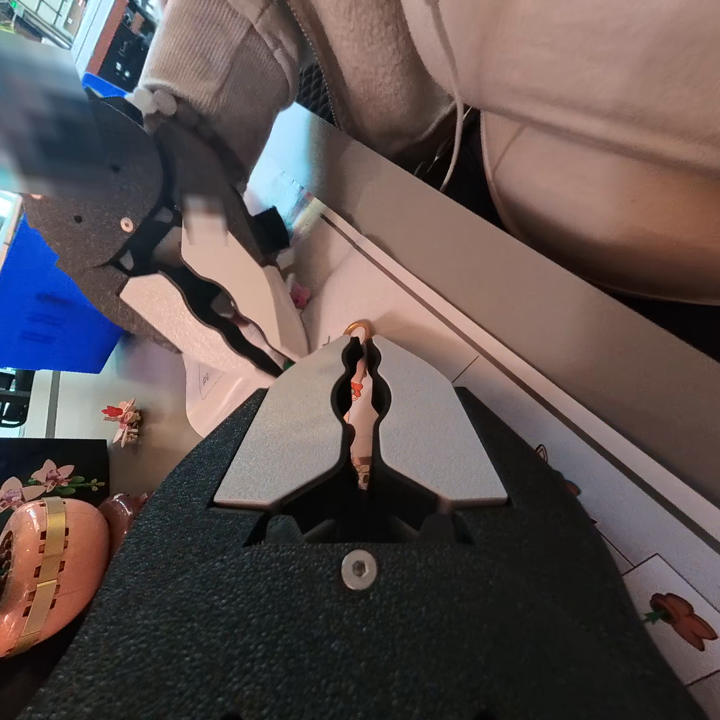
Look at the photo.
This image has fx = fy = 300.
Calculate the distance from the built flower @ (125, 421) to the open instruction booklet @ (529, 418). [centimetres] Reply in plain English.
Close to 32.8 centimetres.

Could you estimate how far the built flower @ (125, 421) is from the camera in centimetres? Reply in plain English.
About 27.9 centimetres.

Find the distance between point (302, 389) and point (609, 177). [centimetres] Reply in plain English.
Estimated: 17.3 centimetres.

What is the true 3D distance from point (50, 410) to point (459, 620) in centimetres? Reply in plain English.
They're about 71.2 centimetres apart.

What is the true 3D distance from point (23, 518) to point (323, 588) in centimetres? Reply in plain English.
Roughly 24.6 centimetres.

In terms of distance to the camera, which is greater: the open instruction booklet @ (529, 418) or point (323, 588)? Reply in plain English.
The open instruction booklet @ (529, 418) is more distant.

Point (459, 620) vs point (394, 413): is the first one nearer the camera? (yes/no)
Yes

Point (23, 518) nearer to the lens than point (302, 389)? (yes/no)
No

